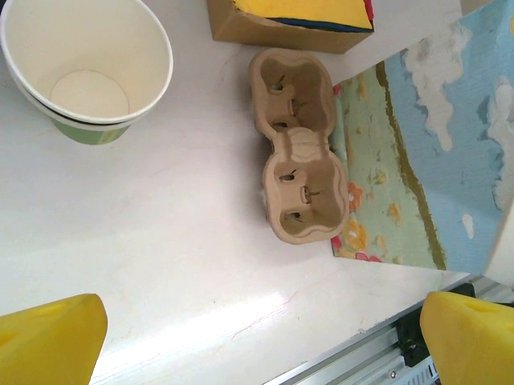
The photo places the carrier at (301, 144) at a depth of 34 cm.
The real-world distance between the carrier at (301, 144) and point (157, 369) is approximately 27 cm.
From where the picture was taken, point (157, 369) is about 30 cm away.
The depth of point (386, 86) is 31 cm.
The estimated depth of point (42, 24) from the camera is 19 cm.
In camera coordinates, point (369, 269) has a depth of 44 cm.
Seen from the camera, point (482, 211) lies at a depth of 25 cm.
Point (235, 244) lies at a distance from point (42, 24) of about 25 cm.
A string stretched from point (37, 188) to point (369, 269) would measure 40 cm.
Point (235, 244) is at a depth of 35 cm.
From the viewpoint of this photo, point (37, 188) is 27 cm away.
